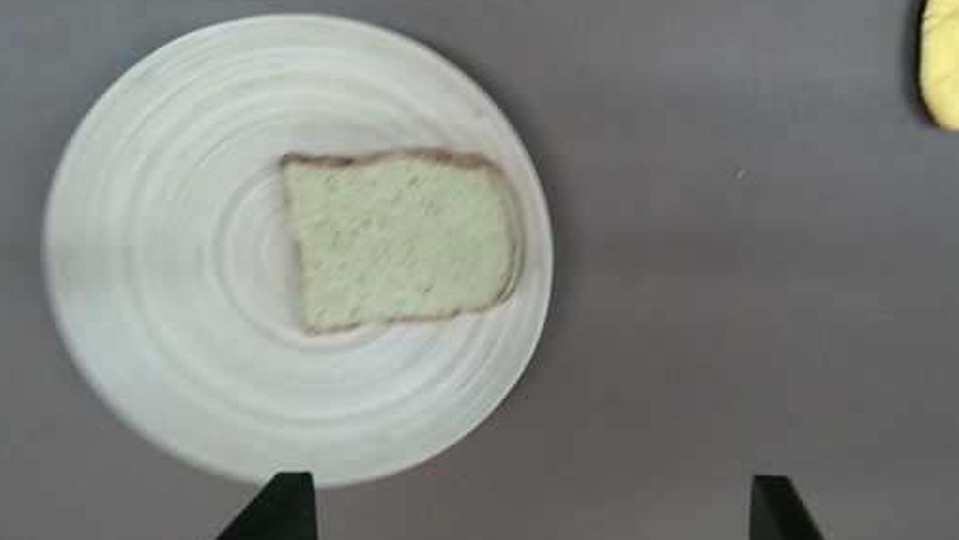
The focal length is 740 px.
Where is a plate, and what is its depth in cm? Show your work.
Location: (168, 258)
Edges: (44, 250), (551, 250)
Size in pixels = 551 − 44 = 507 px
True size ≈ 32.0 cm
Depth = focal length × true size ÷ size in pixels = 740 × 32.0 ÷ 507 = 46.7 cm
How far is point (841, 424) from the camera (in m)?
0.588
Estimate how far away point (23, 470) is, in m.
0.491
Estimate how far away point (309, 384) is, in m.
0.500
